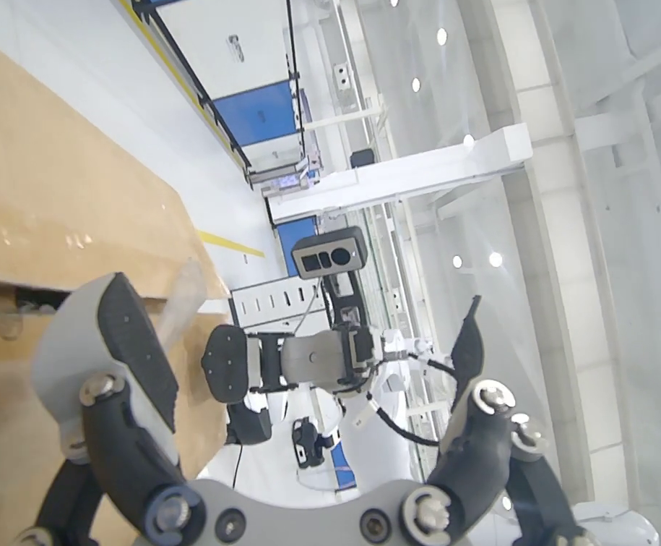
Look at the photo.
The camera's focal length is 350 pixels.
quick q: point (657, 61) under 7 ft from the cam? No.
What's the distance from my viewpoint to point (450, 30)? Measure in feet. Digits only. 17.3
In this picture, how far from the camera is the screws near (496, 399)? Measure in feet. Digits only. 0.3
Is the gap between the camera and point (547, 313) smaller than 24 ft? Yes.
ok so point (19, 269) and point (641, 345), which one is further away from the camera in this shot point (641, 345)
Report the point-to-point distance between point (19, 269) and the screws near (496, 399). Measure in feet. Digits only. 0.5
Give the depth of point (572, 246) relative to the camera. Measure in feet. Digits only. 15.8
